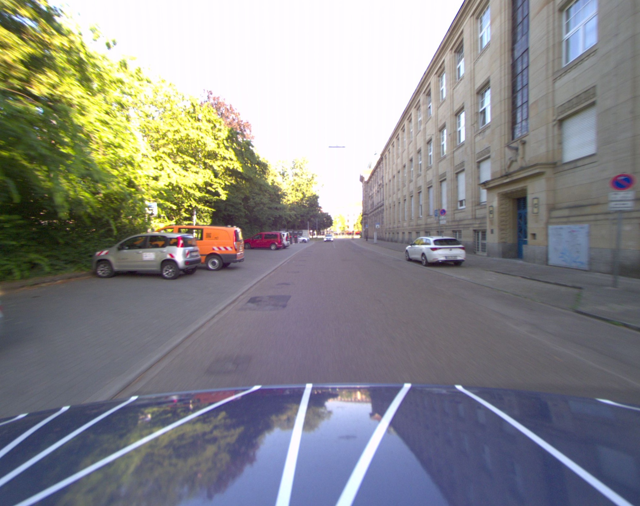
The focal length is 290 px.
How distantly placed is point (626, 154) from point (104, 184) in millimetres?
14049

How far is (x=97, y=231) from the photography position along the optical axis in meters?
11.2

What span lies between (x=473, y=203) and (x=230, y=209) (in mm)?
20199

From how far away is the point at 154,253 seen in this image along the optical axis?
9530 millimetres

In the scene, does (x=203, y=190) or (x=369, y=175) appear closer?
(x=203, y=190)

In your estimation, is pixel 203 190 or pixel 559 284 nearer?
pixel 559 284

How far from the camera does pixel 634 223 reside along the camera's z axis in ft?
27.8

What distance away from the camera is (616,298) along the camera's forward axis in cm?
711

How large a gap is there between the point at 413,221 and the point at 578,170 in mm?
21685

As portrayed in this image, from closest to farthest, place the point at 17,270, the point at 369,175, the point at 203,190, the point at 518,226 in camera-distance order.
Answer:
the point at 17,270
the point at 518,226
the point at 203,190
the point at 369,175

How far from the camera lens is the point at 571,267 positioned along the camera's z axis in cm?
1076

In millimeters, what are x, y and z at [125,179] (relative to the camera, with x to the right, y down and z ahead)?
(-7213, -2743, 10340)

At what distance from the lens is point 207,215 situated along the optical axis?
22229 millimetres

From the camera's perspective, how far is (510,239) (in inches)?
593

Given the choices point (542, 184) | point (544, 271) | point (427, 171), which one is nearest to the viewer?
point (544, 271)

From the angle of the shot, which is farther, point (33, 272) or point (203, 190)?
point (203, 190)

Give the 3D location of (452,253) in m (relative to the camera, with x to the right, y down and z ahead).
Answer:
(5.89, 0.00, 13.26)

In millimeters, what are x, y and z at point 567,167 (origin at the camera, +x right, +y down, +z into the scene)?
(9144, -3211, 10991)

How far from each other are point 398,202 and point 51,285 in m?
38.4

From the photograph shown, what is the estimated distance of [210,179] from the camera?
60.6 ft

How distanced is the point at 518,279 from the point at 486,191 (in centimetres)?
886

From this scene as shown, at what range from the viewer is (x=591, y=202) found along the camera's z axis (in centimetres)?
1009

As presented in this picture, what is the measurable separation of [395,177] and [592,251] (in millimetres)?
35835
